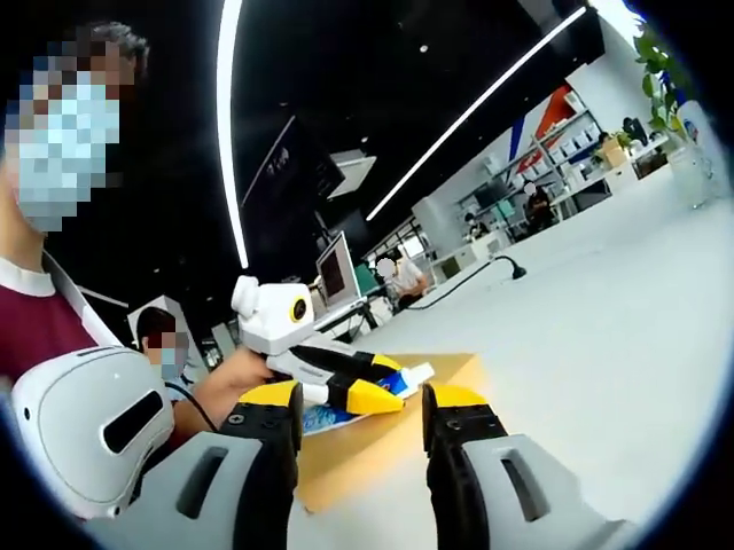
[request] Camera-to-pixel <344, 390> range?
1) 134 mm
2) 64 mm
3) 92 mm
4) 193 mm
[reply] 4)
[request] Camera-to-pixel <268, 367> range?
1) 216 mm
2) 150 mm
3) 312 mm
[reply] 1)
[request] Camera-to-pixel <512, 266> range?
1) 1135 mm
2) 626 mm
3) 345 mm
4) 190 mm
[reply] 2)
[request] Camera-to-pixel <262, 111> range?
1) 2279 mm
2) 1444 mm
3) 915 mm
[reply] 1)
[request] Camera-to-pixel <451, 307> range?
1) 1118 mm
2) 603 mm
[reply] 2)
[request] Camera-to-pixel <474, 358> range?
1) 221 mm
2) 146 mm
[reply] 1)
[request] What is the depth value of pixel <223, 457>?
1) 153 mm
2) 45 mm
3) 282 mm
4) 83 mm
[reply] 2)
